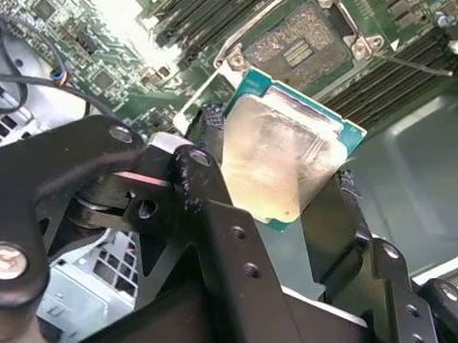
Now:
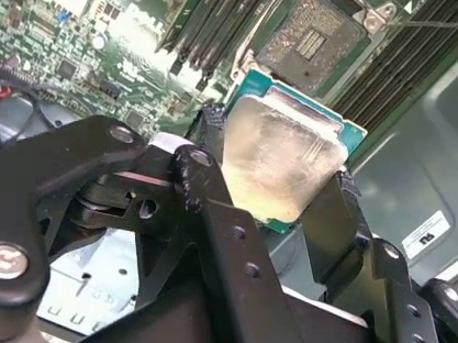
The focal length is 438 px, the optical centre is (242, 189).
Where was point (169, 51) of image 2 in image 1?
[160, 21]
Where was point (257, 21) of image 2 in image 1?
[254, 17]
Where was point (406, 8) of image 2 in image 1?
[393, 45]
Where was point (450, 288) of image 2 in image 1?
on the gripper
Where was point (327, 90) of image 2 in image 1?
hidden
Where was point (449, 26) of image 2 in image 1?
[427, 72]
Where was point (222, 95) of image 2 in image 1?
[201, 79]
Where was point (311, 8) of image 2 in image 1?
[308, 19]
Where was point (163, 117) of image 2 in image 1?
[134, 85]
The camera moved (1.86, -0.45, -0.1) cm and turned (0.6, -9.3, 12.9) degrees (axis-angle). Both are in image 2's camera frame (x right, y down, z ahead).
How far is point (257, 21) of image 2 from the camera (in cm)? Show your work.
Match in image 1: (254, 17)
Lens distortion: small
Corrected for the turn = (254, 17) rotated by (-0.6, 9.3, -12.9) degrees = (286, 14)
Parallax in x = 286 - 257 = 29 px
Pixels from centre = 286 - 242 = 44 px
Depth = (focal length * move right - pixels from centre * move ahead) / parallax = (438 * 1.86 - 44 * (-0.1)) / 29 = (814.68 - (-4.4)) / 29 = 819.08 / 29 = 28.2 cm
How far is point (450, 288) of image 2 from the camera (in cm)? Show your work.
Match in image 1: it moves with the camera, so can't triangulate
Estimated depth: about 11.3 cm
